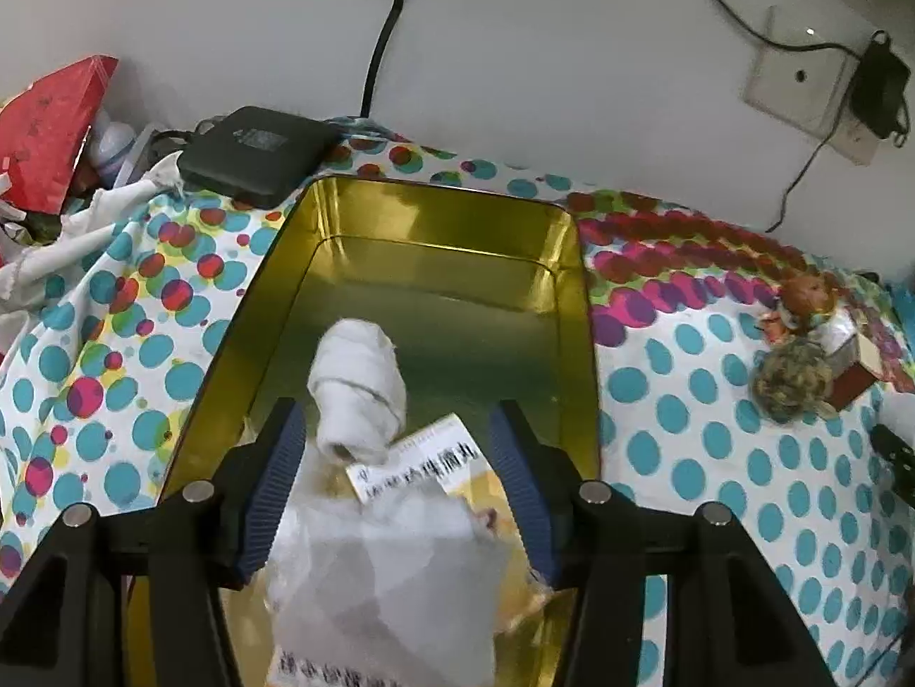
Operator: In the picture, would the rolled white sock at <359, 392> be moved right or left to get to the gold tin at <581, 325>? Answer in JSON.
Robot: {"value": "right"}
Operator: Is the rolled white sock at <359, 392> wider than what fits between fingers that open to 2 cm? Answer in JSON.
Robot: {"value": true}
